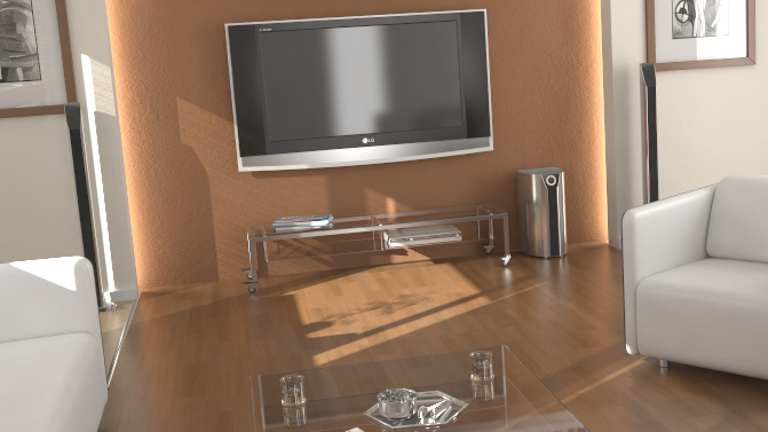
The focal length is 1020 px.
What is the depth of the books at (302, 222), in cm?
609.5
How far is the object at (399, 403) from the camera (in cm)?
297.5
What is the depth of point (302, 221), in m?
6.08
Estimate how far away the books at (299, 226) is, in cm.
609.7
